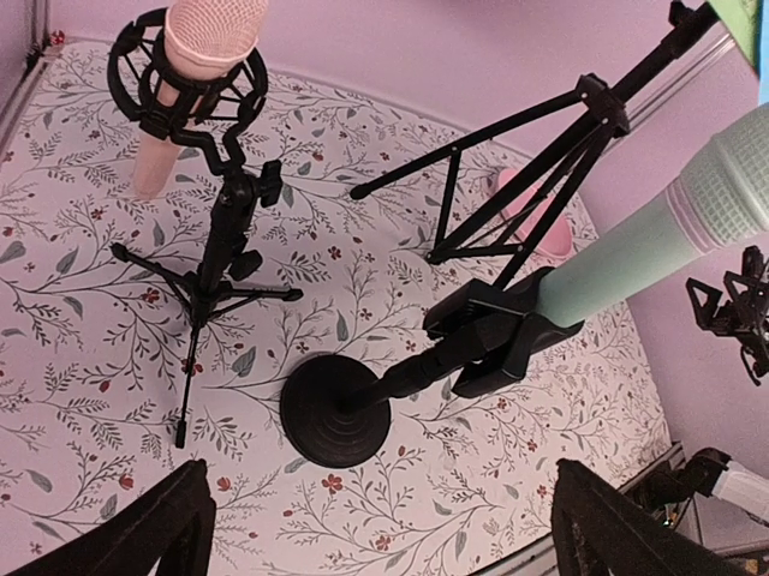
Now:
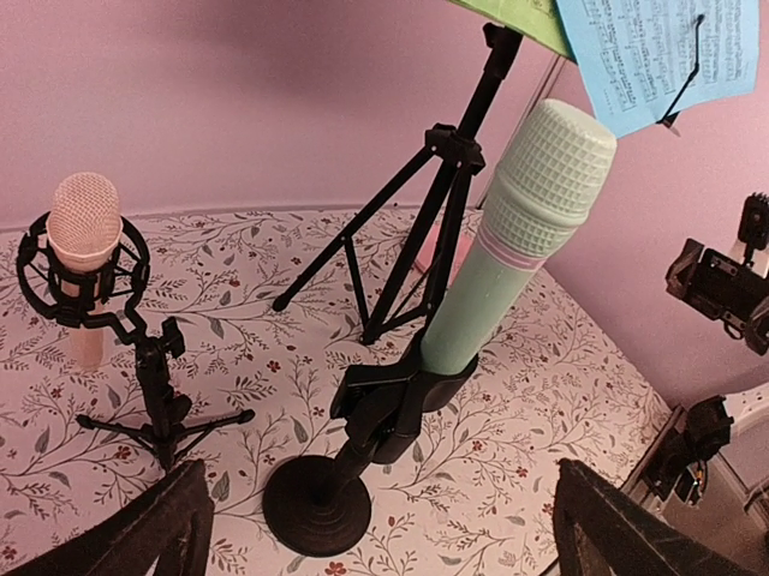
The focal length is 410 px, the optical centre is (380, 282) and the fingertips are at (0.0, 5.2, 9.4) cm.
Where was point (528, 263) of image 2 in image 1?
[706, 245]
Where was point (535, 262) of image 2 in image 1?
[711, 246]
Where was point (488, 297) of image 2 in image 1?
[647, 262]
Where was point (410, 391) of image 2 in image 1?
[523, 329]
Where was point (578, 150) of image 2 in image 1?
out of view
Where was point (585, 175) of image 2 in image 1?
out of view
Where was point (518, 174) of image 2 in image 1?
[743, 155]
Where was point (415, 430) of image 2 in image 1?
[522, 373]
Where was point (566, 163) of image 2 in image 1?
out of view
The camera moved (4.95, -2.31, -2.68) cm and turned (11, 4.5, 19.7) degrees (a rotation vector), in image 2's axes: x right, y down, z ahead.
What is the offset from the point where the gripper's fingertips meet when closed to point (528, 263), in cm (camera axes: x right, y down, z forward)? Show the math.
Same point in image 1: (706, 245)
Lens distortion: too large to triangulate
Estimated depth ≈ 17.1 cm
Right of the camera ≈ 6.4 cm
Down from the camera ≈ -0.8 cm
Offset = (right, down, depth) − fingertips = (6.4, -0.8, 17.1) − (0.0, 5.2, 9.4) = (6.4, -6.0, 7.7) cm
Would the fingertips close on that exact spot? no
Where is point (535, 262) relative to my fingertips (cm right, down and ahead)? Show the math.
Same point in image 1: (711, 246)
Lens distortion: too large to triangulate
Estimated depth ≈ 17.1 cm
Right of the camera ≈ 6.8 cm
Down from the camera ≈ -0.9 cm
Offset = (right, down, depth) − fingertips = (6.8, -0.9, 17.1) − (0.0, 5.2, 9.4) = (6.8, -6.1, 7.7) cm
Would the fingertips close on that exact spot? no
